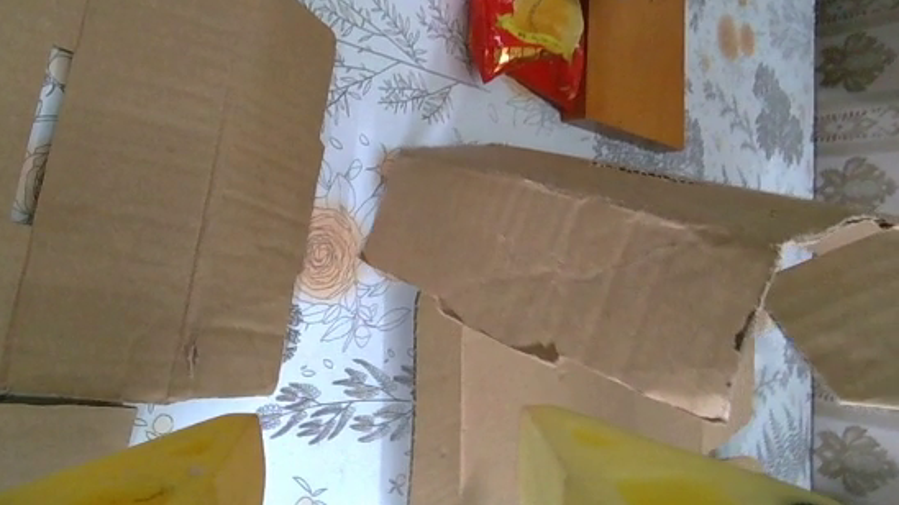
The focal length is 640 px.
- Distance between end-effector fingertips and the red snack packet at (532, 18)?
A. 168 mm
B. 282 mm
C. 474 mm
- B
